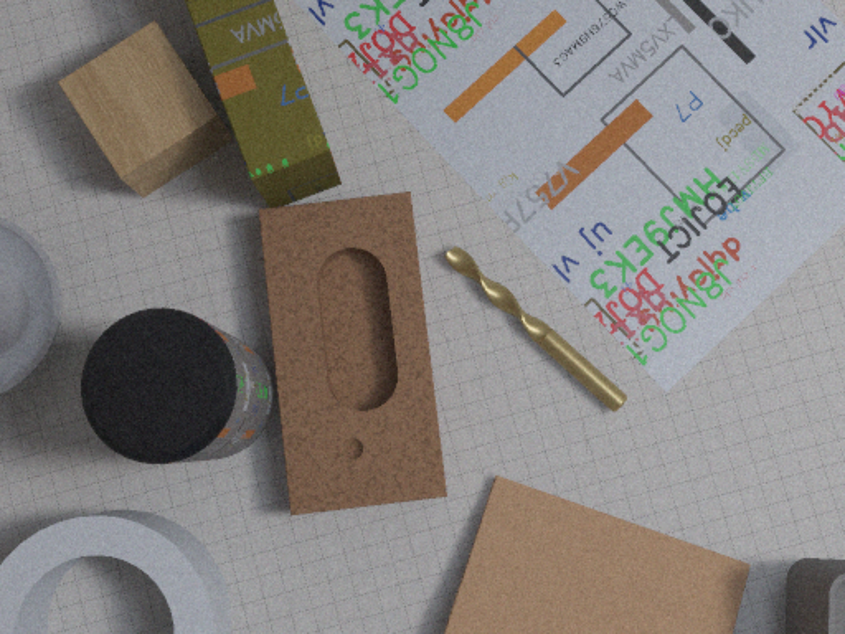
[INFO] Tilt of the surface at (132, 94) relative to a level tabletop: 0 degrees
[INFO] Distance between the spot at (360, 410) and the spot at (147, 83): 0.196 m
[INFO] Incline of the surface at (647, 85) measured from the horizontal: 0 degrees
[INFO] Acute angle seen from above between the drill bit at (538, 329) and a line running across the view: 42 degrees
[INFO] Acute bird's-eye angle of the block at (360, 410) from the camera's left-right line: 83 degrees
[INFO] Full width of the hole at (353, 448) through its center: 0.010 m
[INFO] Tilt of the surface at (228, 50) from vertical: 90 degrees
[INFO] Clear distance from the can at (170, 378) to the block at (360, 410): 0.005 m
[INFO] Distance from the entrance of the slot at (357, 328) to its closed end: 0.016 m
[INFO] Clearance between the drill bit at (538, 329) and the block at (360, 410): 0.014 m
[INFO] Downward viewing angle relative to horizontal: 84 degrees
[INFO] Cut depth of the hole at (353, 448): 0.004 m
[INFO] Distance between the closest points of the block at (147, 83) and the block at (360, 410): 0.046 m
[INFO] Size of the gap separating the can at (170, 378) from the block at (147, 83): 0.080 m
